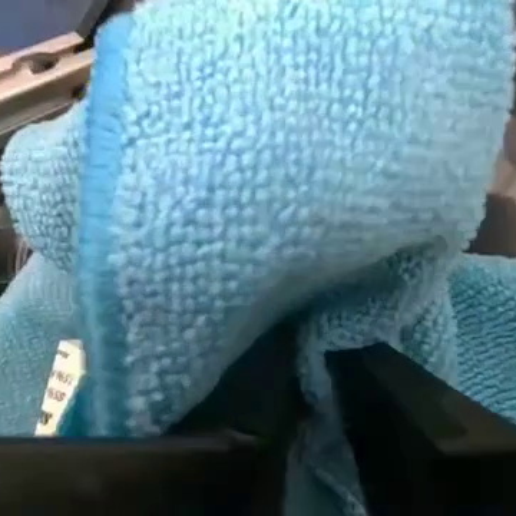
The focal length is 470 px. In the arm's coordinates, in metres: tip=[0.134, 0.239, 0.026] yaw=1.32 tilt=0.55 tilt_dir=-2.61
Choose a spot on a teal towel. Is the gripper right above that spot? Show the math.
Teal towel: at (308, 364)
Going straight down, the gripper lands at: (322, 338)
Offset right in the picture ≈ 0.005 m (measured parallel to the ground, though from here the point appears left of the landing spot)
Offset up in the picture ≈ -0.001 m
Picture right, in the arm's axes = (cos(yaw), sin(yaw)) = (cos(1.32), sin(1.32)) = (0.248, 0.969)
Picture up, in the arm's axes = (-sin(yaw), cos(yaw)) = (-0.969, 0.248)
Move = offset right × picture right + offset up × picture up = 0.005 × (0.248, 0.969) + (-0.001) × (-0.969, 0.248) = (0.002, 0.005) m
Goal = tip + move = (0.134, 0.239) + (0.002, 0.005) = (0.136, 0.244) m
Length of the move = √(0.002² + 0.005²) = 0.005 m
Lined up (within 0.02 m)? 0.005 < 0.02, so yes
